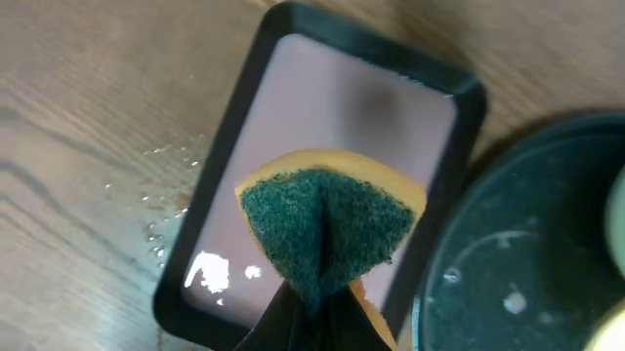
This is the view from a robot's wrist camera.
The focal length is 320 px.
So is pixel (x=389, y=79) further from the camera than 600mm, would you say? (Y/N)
N.
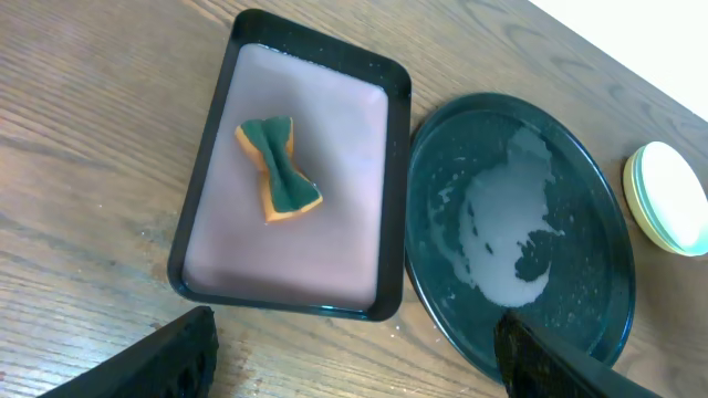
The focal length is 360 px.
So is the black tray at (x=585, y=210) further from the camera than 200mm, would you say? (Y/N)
Y.
